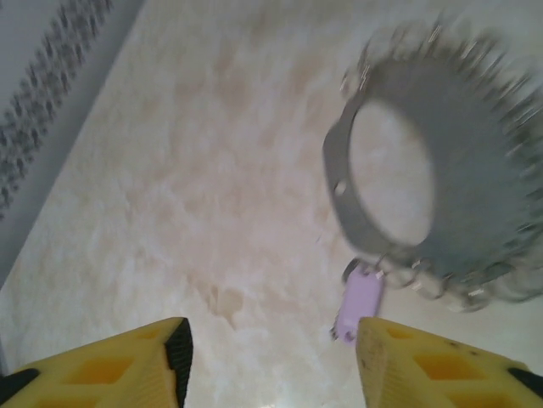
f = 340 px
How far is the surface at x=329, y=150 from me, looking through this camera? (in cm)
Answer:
Depth: 26.1 cm.
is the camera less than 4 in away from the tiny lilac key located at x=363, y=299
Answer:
no
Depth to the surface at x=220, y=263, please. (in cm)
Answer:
The camera is 29.3 cm from the surface at x=220, y=263.
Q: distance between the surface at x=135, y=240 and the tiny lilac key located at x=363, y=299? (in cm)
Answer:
Somewhere around 28.0 cm.
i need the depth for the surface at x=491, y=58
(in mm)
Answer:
Depth: 208 mm.
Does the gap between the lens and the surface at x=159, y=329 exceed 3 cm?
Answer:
yes
